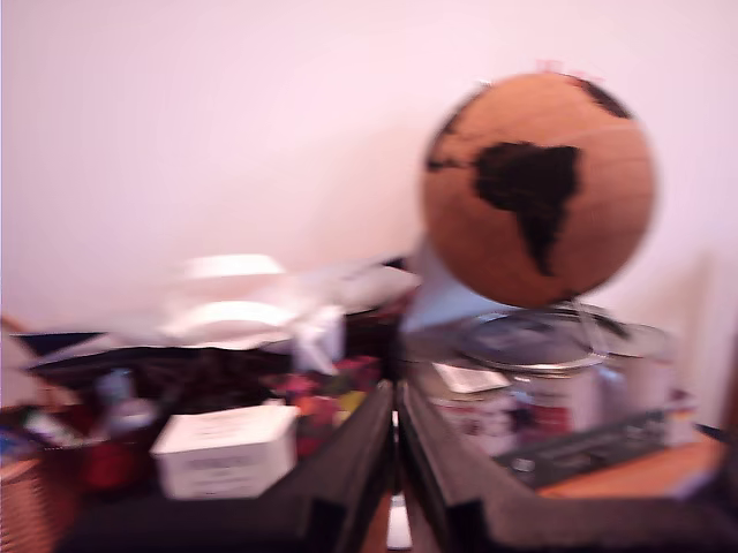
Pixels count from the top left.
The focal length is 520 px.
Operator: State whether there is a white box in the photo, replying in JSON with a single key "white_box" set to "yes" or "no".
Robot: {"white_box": "yes"}
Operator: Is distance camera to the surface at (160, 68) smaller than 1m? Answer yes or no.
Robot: yes
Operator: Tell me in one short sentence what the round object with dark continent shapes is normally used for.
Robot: It is used to show where the world's lands and seas are.
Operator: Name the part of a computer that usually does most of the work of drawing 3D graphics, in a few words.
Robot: The graphics card, or GPU.
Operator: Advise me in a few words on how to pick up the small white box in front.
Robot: Grip its sides gently, without crushing it.
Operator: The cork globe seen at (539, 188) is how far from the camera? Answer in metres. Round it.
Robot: 0.47
